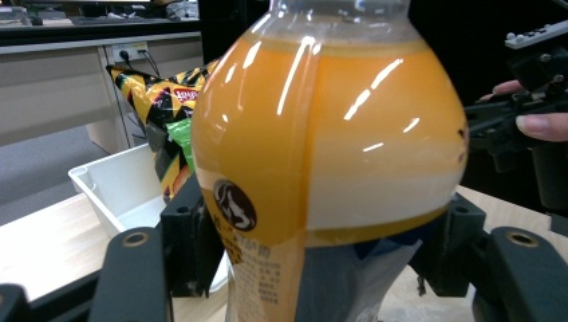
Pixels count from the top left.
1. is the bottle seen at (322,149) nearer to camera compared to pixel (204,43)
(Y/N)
Y.
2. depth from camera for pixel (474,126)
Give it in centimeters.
Around 23.1 cm.
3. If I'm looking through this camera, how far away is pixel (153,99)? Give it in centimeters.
That's 32.8 cm.
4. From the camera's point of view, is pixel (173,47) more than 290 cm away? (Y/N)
N.
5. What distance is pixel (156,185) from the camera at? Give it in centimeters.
40.8 cm or so.
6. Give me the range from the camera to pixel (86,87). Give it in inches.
Depth: 53.4 in.
